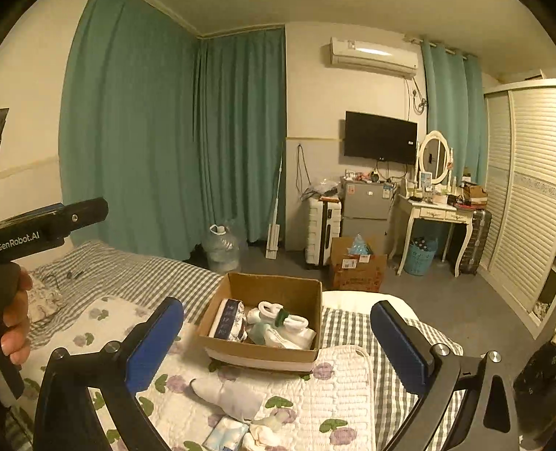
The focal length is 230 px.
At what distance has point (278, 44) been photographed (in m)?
1.806

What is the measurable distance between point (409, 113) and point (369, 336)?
88.64 inches

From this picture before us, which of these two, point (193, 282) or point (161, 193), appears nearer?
point (193, 282)

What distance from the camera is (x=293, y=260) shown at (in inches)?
87.86

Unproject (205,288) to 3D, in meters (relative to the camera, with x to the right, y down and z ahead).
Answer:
(-0.213, 0.184, 0.616)

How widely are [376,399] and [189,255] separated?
85.61 inches

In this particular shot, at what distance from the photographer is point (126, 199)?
1.283m

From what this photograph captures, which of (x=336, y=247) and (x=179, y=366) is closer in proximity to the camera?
(x=179, y=366)

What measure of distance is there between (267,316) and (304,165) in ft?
6.330

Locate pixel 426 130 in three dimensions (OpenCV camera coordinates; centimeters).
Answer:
(153.4, -100.4, 181.0)

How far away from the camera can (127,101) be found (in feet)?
3.700

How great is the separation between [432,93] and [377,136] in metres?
0.878

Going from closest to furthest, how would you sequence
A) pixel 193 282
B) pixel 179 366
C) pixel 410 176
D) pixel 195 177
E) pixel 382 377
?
pixel 382 377, pixel 179 366, pixel 193 282, pixel 410 176, pixel 195 177

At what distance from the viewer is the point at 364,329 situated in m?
0.474

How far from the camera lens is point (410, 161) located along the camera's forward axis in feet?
6.240

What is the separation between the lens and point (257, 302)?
0.548 meters

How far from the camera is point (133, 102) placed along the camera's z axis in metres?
1.179

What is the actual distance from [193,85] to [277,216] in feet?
5.687

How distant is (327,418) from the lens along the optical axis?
0.957 feet

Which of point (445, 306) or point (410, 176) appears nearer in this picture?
point (445, 306)

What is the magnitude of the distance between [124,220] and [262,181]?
1435mm

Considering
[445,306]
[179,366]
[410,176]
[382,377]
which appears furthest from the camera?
[410,176]

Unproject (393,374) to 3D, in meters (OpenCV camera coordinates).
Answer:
(0.237, 0.302, 0.340)
